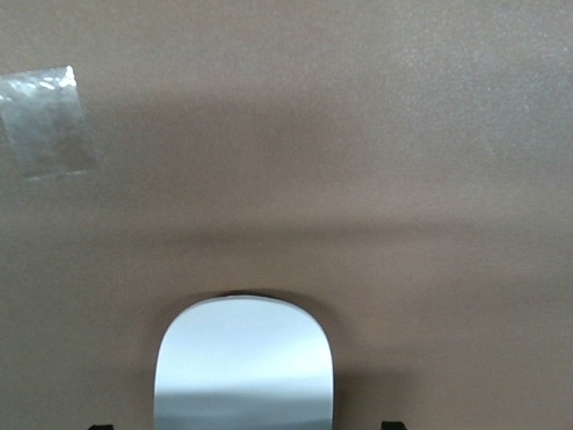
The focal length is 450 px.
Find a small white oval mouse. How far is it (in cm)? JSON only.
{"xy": [245, 384], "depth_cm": 14.6}
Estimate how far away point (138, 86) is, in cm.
13.0
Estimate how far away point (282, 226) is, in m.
0.144
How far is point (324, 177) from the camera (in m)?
0.140
